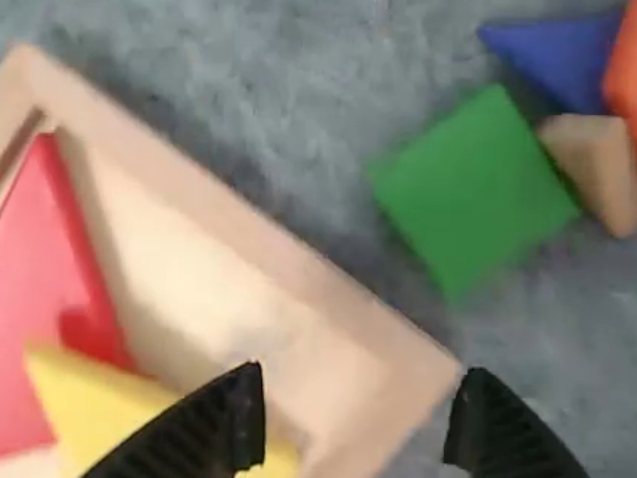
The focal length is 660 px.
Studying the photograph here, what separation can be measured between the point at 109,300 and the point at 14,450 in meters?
0.04

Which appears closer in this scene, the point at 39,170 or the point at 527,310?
the point at 39,170

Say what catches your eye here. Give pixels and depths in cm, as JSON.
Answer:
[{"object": "blue triangle", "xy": [555, 52], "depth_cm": 14.7}, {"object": "green square", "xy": [472, 191], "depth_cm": 14.9}, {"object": "yellow triangle", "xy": [103, 406], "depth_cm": 14.8}, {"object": "tan triangle", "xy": [597, 170], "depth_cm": 13.7}]

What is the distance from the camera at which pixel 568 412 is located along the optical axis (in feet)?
0.56

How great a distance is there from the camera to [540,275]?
0.539 ft

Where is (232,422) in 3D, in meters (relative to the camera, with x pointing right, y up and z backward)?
(-0.015, -0.032, -0.113)

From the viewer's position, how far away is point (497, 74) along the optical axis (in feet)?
0.51

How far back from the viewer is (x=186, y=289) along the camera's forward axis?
6.23 inches

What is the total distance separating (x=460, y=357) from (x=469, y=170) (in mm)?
50

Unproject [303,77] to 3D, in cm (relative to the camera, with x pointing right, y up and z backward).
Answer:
(-0.3, 3.6, -15.2)

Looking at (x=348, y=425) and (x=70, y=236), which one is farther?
(x=348, y=425)

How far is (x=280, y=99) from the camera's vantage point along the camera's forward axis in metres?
0.15

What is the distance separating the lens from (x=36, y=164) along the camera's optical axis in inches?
5.64

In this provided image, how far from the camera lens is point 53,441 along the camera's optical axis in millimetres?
156

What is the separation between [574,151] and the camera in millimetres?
140

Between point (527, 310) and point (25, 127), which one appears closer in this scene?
point (25, 127)

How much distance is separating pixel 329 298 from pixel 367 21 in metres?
0.06

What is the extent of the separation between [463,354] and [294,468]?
0.05 meters
